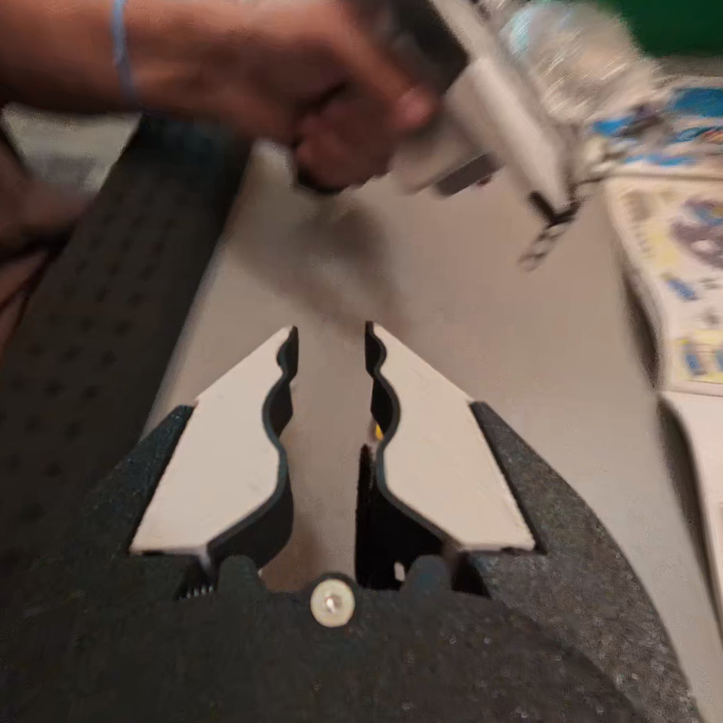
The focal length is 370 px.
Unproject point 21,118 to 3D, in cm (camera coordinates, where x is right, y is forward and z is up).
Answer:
(-133.2, 136.3, 94.7)

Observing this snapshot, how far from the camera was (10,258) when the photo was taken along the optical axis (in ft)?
0.83

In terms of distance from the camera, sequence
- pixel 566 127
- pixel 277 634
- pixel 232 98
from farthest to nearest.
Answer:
1. pixel 566 127
2. pixel 232 98
3. pixel 277 634

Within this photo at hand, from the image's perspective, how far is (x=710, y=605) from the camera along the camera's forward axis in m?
0.19

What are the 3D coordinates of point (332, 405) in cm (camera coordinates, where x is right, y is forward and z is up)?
(-1.9, 22.4, -2.6)

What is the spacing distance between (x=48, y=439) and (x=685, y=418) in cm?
34.6

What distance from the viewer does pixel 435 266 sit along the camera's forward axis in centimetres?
27.2

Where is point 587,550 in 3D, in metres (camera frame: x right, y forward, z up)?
(0.037, 0.064, -0.031)

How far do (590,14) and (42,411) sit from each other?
1.665 feet

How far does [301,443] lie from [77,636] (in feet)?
0.54

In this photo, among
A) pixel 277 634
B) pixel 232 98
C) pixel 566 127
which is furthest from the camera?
pixel 566 127

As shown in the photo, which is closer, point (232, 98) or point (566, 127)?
point (232, 98)

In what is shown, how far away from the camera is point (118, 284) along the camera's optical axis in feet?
0.75

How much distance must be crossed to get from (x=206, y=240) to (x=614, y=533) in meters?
0.30

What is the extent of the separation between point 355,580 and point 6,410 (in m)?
0.21

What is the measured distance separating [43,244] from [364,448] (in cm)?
28.8

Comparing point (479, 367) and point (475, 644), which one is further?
point (479, 367)

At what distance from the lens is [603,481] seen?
213 mm

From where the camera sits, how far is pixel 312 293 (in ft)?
0.85

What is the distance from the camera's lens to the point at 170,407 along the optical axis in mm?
217

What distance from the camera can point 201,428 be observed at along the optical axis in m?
0.08

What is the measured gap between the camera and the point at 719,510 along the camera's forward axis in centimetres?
20.0
